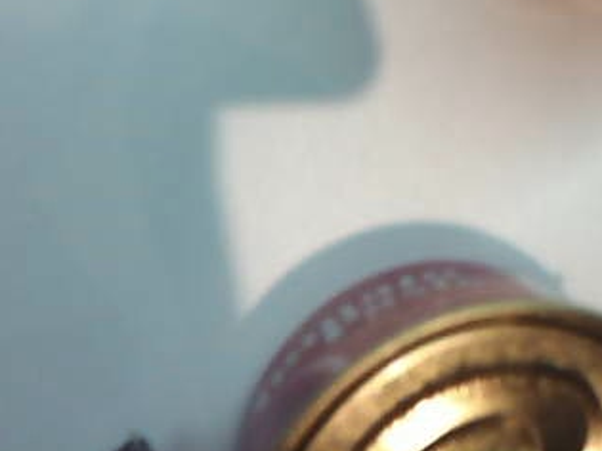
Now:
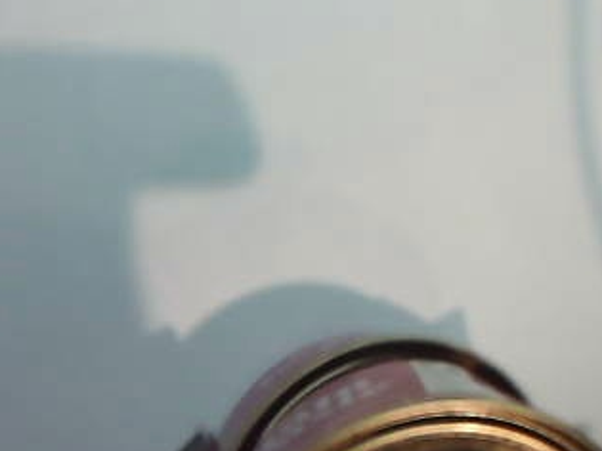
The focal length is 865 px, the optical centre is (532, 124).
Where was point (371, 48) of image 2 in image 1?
out of view
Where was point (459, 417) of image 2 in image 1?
moved
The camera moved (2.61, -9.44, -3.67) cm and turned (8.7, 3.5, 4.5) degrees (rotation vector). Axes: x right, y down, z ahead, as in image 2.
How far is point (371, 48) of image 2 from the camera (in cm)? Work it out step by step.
Match in image 1: out of view, so can't triangulate
Depth by eye: about 18.5 cm
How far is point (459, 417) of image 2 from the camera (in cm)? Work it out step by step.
Match in image 1: it moved, so can't triangulate
Depth by eye: about 9.2 cm
